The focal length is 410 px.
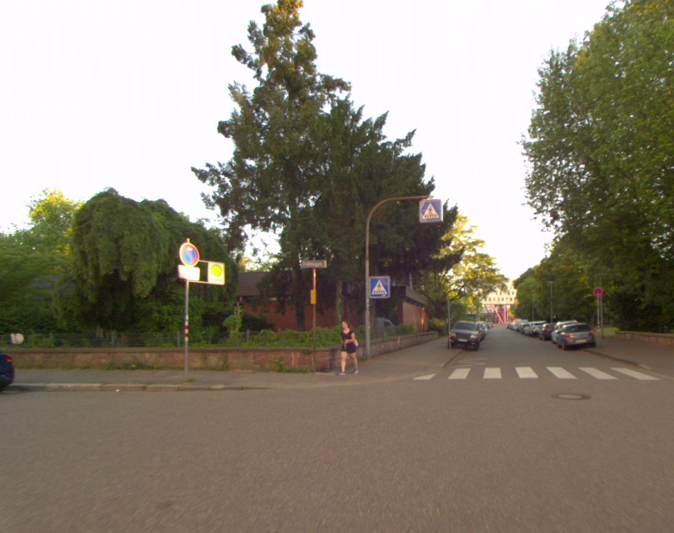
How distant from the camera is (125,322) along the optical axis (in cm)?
1771

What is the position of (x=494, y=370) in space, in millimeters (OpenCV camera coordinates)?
(5515, 3561, 13362)

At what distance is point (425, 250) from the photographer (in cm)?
2485

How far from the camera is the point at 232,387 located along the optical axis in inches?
427

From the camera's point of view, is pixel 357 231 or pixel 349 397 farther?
pixel 357 231

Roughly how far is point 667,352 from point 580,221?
10065 mm

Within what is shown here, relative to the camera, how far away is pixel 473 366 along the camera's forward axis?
15.1 meters

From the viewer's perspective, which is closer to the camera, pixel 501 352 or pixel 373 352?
pixel 373 352

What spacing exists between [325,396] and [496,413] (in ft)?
13.9

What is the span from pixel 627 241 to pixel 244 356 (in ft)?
70.6

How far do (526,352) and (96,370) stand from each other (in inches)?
745

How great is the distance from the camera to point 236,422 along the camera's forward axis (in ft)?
23.3

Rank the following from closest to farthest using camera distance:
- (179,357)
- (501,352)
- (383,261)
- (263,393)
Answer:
(263,393) < (179,357) < (501,352) < (383,261)

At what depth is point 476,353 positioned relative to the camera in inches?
856

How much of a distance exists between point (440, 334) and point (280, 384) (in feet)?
107

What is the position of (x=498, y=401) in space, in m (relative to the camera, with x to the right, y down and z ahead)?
(3.33, 2.73, 7.82)

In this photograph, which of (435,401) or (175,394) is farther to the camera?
(175,394)

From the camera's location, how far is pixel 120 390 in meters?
11.0

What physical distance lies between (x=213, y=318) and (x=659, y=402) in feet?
65.4

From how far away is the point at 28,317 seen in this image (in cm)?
2173

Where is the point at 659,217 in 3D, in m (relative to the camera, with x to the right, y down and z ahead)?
(16.03, -2.50, 18.88)

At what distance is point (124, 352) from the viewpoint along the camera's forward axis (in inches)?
574

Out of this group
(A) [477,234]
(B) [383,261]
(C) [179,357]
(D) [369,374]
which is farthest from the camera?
(A) [477,234]
